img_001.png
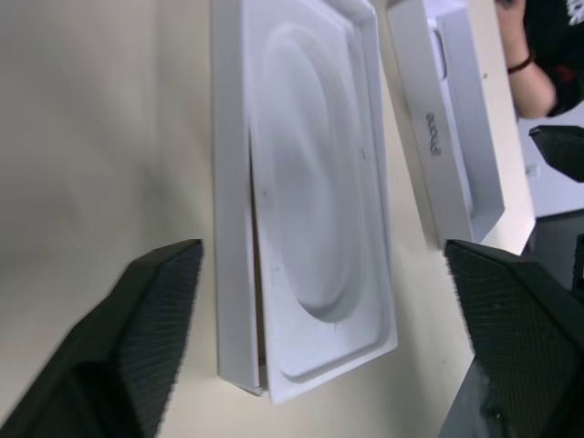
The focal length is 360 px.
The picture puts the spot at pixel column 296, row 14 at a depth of 15.8 centimeters.
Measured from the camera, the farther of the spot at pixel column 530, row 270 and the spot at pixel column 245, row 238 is the spot at pixel column 245, row 238.
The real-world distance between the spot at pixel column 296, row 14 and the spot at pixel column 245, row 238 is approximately 10.7 centimeters.
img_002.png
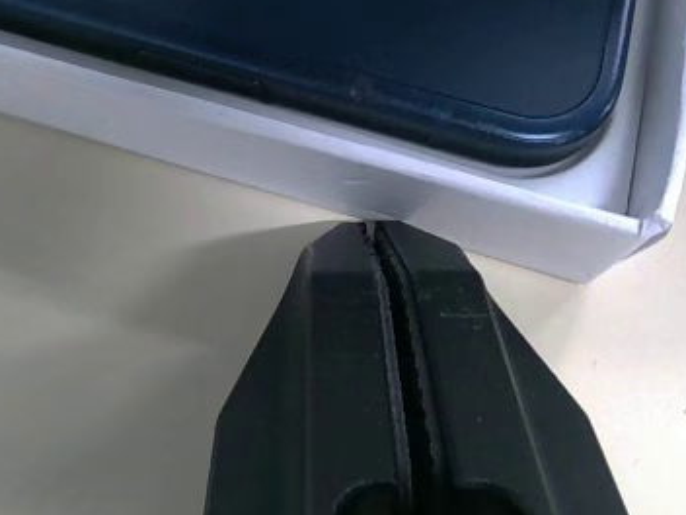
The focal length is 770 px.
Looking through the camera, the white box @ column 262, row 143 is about 9.0 centimeters away.
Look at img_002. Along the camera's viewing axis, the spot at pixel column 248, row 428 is 6.2 centimeters out.
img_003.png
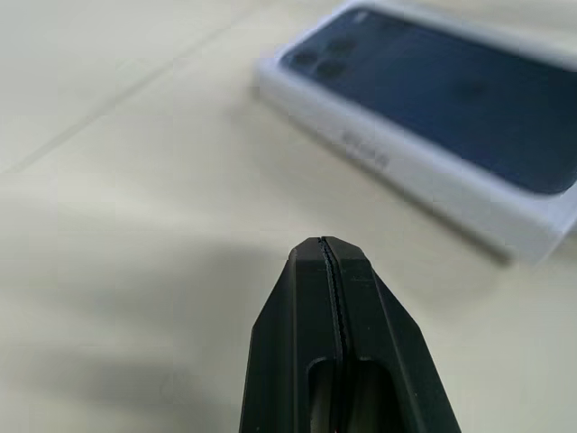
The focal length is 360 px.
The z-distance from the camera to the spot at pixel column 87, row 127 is 16.6 centimeters.
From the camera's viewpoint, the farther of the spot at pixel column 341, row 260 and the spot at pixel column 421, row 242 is the spot at pixel column 421, row 242.
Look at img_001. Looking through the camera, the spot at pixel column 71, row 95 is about 10.2 centimeters away.
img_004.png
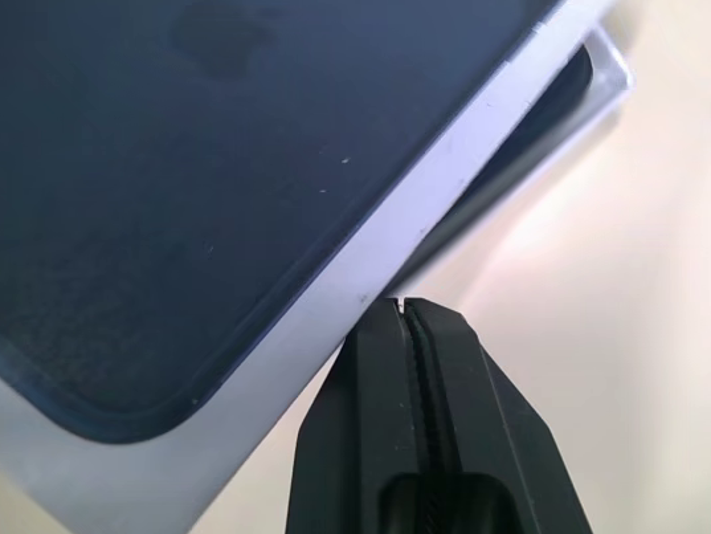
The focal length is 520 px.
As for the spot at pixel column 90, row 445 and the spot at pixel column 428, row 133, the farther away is the spot at pixel column 428, row 133.
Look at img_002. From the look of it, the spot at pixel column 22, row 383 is 9.7 centimeters from the camera.
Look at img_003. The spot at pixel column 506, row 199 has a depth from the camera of 10.7 centimeters.
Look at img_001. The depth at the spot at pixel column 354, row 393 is 17.6 centimeters.
